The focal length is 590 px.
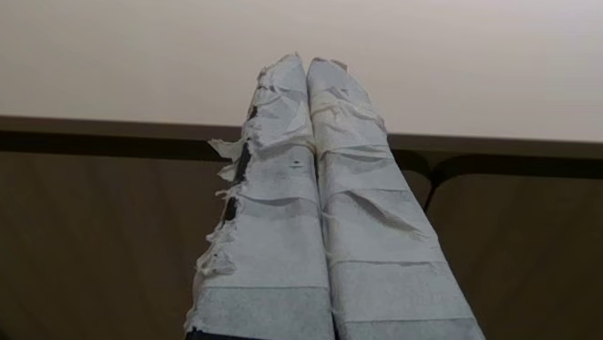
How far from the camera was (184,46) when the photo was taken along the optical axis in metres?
0.377

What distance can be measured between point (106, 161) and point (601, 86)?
0.314 m

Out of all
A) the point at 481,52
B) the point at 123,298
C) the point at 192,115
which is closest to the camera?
the point at 192,115

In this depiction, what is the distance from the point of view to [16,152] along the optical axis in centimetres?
35.5

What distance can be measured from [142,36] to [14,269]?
0.250 meters

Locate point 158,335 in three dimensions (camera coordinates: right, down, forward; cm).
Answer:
(-14.8, 16.9, 61.2)

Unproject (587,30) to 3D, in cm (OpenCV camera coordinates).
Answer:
(19.4, -9.6, 40.8)

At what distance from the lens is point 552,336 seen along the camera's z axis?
589 mm

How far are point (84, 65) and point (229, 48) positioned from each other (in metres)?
0.094

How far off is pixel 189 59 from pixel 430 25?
6.55 inches

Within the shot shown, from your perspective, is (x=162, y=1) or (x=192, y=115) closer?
(x=192, y=115)

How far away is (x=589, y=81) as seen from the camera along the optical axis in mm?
382

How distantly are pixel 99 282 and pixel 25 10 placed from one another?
0.788 feet

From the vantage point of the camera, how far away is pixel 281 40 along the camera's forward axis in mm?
386

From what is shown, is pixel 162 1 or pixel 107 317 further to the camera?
pixel 107 317

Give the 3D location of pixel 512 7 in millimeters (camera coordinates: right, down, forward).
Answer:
(148, -116, 418)

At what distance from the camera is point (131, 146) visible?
0.355 m

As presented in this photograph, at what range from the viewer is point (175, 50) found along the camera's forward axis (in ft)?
1.233

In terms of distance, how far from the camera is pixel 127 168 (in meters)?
0.365

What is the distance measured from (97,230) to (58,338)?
0.880ft

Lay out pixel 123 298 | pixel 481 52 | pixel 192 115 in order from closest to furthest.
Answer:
pixel 192 115 → pixel 481 52 → pixel 123 298

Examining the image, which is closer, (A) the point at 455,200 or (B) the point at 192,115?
(B) the point at 192,115

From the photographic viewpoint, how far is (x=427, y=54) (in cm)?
38.7
